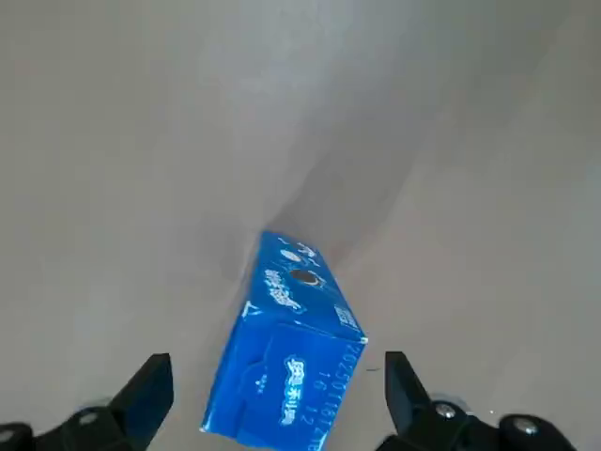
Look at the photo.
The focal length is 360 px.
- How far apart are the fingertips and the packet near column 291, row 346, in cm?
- approx 1.4 cm
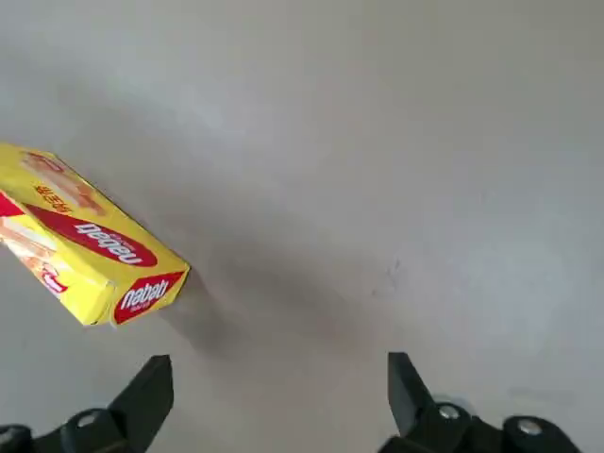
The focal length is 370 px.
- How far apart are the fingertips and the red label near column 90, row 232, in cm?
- approx 20.7 cm
